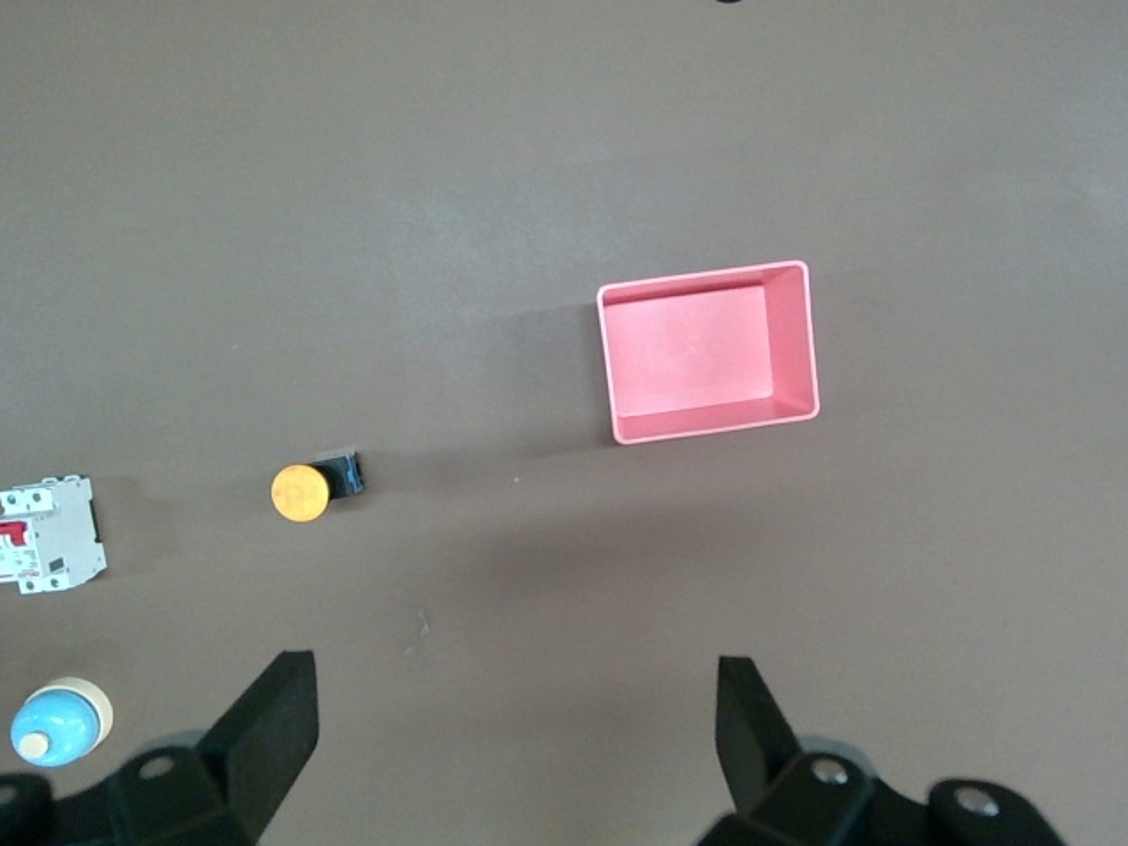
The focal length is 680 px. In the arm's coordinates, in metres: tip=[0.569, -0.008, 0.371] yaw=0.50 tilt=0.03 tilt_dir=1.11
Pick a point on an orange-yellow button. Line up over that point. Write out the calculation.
Orange-yellow button: pixel (300, 492)
Going straight down, the gripper lands at: (537, 455)
Error right in the picture ≈ -0.157 m
Error up in the picture ≈ -0.011 m
Picture right, in the arm's axes = (cos(yaw), sin(yaw)) = (cos(0.50), sin(0.50)) = (0.878, 0.479)
Picture up, in the arm's axes = (-sin(yaw), cos(yaw)) = (-0.479, 0.878)
Move = error right × picture right + error up × picture up = -0.157 × (0.878, 0.479) + (-0.011) × (-0.479, 0.878) = (-0.133, -0.085) m
Goal = tip + move = (0.569, -0.008) + (-0.133, -0.085) = (0.436, -0.093) m
Distance to move = √((-0.133)² + (-0.085)²) = 0.158 m
Already lined up (within 0.02 m)? 0.158 ≥ 0.02, so no
